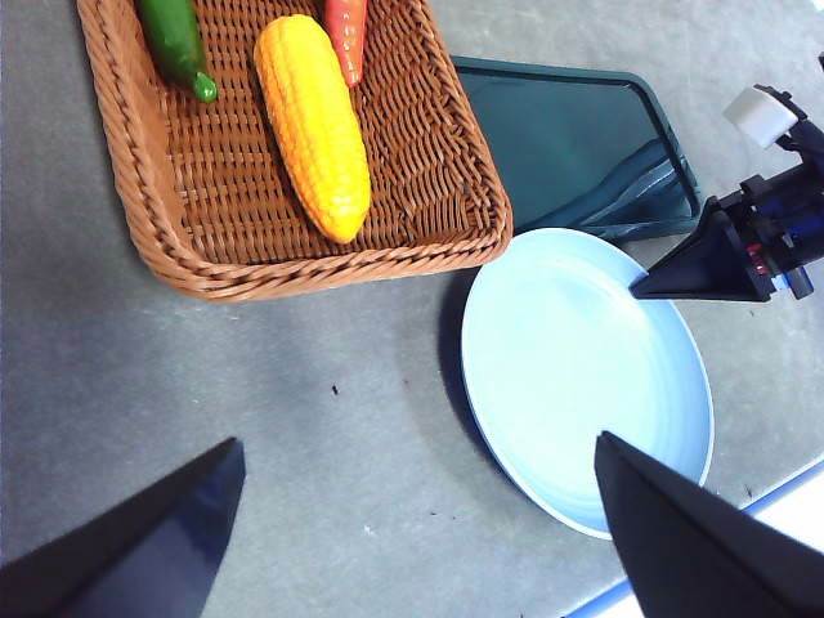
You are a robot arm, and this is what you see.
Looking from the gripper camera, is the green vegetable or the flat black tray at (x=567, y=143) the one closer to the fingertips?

The green vegetable

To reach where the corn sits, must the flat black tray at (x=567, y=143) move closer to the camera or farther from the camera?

Closer

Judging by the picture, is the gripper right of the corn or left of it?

Right

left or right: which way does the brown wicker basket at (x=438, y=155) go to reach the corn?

Left

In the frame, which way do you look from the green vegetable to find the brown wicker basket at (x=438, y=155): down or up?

Down

